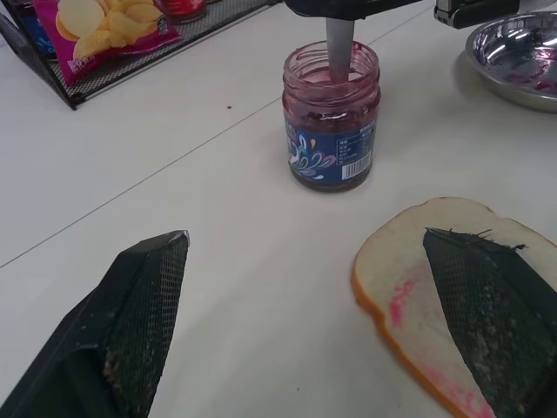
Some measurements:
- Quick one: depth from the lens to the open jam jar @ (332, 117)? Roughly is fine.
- 18 centimetres or so.
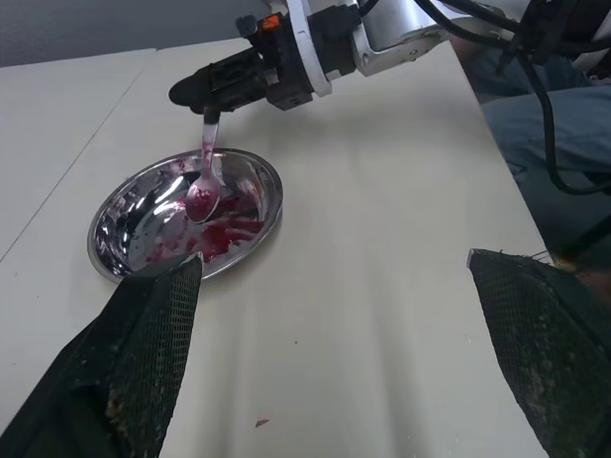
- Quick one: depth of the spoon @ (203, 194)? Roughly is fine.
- 30 centimetres or so.
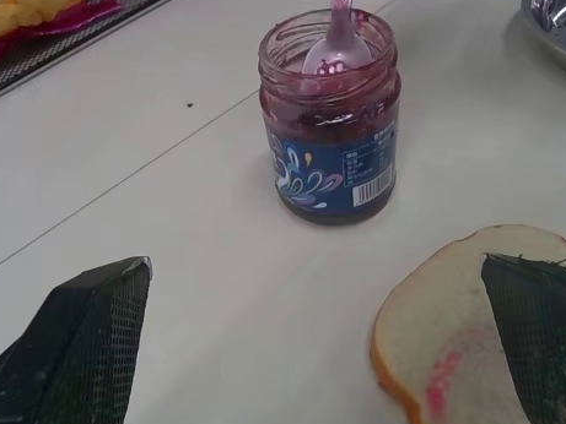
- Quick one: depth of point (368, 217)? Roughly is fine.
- 22 centimetres or so.
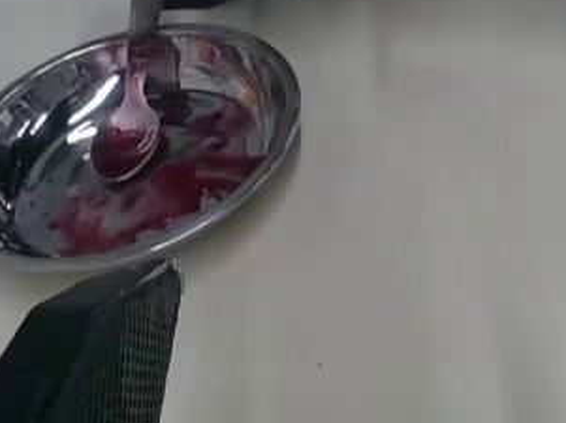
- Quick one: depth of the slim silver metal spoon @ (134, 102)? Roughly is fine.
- 32 centimetres or so.
